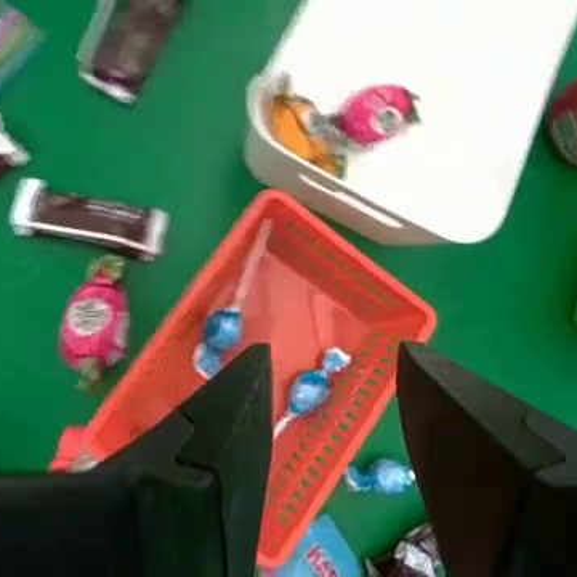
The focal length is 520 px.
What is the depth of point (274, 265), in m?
0.311
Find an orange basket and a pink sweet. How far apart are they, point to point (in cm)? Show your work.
Orange basket: at (327, 302), depth ~ 31.7 cm
Pink sweet: at (96, 318), depth ~ 27.4 cm
Gap in the image plane ~ 12.6 cm
Depth gap = 31.7 - 27.4 = 4.3 cm
Straight-line distance = sqrt(gap in the image plane**2 + depth gap**2) = sqrt(12.6**2 + 4.3**2) = 13.3 cm
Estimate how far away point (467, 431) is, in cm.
7.4
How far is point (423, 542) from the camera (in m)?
0.307
